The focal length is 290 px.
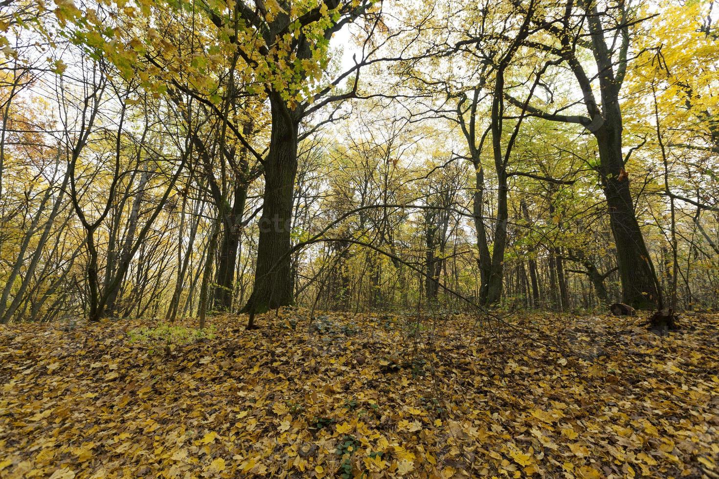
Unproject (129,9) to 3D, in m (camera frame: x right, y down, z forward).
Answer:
(-2.32, -2.33, 2.92)

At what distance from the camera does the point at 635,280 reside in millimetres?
6035

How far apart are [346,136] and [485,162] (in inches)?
257

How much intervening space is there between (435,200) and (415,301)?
526 cm

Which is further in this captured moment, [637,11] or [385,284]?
[385,284]

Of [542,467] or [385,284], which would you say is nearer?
[542,467]

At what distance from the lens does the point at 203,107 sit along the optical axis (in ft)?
16.9

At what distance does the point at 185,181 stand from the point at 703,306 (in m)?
15.2

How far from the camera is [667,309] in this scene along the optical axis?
476cm

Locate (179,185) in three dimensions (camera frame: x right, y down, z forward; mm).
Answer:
(-5985, -1778, 9586)

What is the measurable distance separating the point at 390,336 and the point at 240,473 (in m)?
2.98

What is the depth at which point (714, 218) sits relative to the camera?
32.1ft

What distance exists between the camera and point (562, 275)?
25.8 ft

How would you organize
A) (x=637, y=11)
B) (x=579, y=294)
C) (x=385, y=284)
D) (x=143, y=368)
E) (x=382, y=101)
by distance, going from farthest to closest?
(x=579, y=294)
(x=385, y=284)
(x=382, y=101)
(x=637, y=11)
(x=143, y=368)

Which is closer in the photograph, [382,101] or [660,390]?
[660,390]

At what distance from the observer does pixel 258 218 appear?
10.4 metres

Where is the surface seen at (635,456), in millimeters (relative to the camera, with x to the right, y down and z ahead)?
(2217, 1749, 2322)

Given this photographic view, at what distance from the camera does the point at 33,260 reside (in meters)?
7.44

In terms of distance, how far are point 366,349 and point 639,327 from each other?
442 centimetres

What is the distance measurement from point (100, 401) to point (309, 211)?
11873 mm

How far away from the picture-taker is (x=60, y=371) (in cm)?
376

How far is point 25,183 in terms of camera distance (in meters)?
9.32

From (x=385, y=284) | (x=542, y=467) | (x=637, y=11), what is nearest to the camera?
(x=542, y=467)
